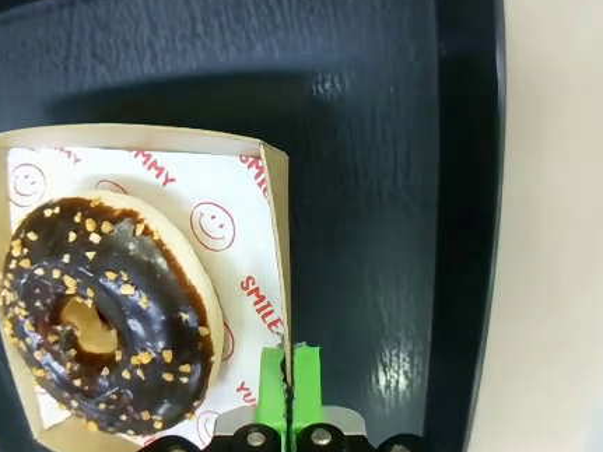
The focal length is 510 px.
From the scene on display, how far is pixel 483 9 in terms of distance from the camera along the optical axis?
148 mm

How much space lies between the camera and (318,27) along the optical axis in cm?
17.6

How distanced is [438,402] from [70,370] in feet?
0.534

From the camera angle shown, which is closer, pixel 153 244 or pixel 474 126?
pixel 153 244

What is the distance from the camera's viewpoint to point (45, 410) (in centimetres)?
19.2

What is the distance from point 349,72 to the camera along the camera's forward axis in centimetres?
18.1

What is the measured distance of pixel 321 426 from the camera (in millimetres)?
105

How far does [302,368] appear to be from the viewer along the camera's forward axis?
0.414ft

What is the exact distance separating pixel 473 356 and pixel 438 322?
0.024 meters

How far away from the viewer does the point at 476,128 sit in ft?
0.550

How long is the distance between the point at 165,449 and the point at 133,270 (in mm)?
55

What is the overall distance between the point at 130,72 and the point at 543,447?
11.06 inches

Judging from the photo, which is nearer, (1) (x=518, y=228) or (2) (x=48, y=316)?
(2) (x=48, y=316)

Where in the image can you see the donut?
(104, 314)

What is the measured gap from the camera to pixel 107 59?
0.615 ft

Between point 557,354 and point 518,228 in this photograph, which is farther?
point 557,354

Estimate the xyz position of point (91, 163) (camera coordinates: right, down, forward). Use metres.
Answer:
(-0.067, -0.021, 0.153)

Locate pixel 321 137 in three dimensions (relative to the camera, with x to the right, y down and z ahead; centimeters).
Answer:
(0.8, -3.4, 19.1)
